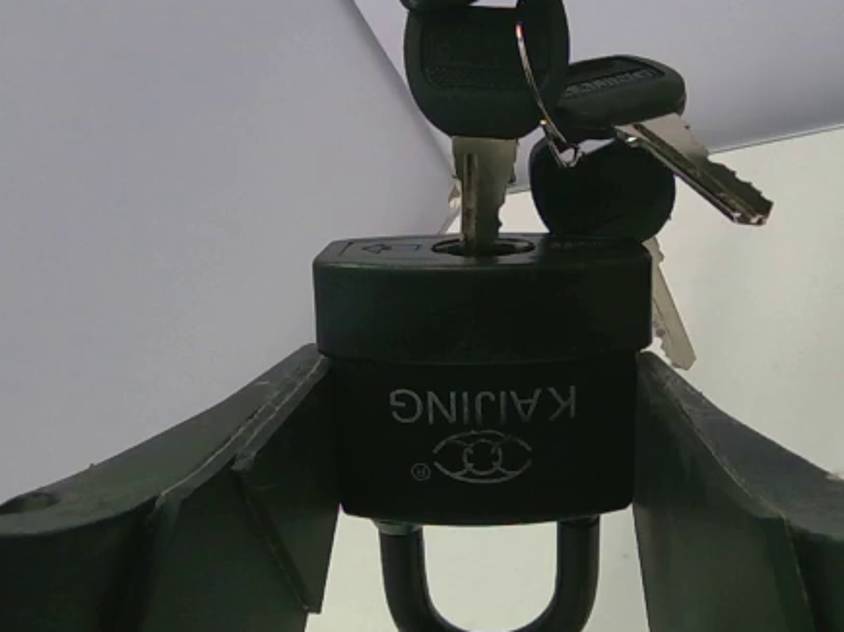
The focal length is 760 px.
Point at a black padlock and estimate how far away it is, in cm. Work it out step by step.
Position in the image: (484, 371)
Edges: (482, 259), (486, 525)
Size in pixels = sqrt((486 - 482)**2 + (525 - 259)**2) = 266 px
True size ~ 4.5 cm
Distance from the camera = focal length * true size / size in pixels = 760 * 4.5 / 266 = 12.9 cm
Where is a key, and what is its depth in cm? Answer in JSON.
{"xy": [625, 95], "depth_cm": 13.5}
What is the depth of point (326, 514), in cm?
12.6
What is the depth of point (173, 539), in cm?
7.2
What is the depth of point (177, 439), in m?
0.095
